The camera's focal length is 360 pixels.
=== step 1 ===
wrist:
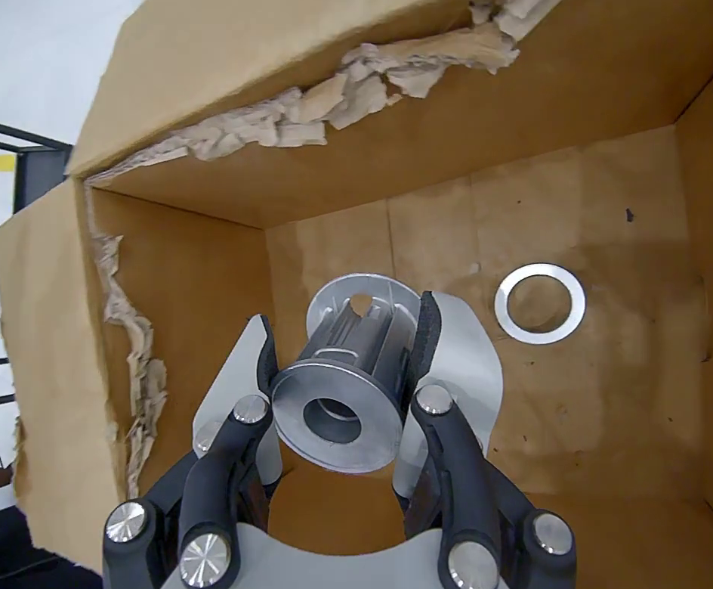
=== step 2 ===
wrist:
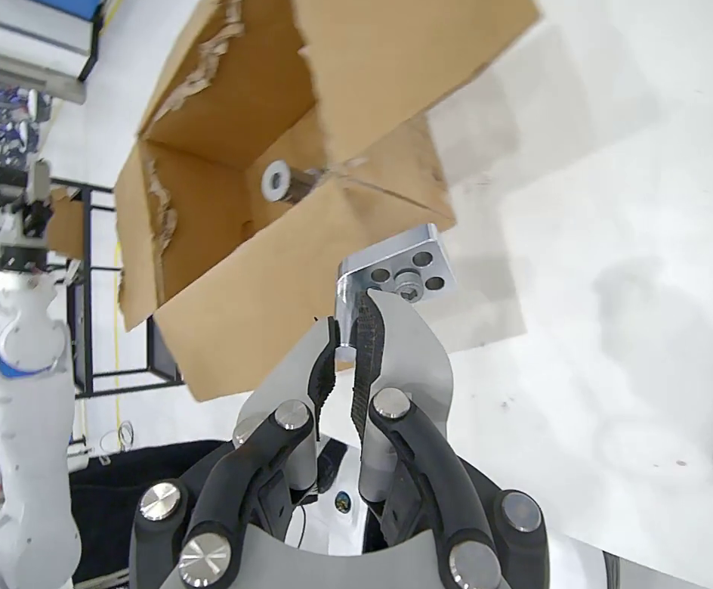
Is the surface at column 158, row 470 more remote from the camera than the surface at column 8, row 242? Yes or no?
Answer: Yes.
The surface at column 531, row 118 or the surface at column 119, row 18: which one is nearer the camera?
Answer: surface at column 531, row 118
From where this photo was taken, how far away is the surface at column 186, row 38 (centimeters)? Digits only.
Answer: 38.2
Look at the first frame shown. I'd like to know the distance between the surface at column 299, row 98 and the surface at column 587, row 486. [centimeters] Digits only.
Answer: 28.4
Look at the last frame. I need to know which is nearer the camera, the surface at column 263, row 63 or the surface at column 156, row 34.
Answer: surface at column 263, row 63
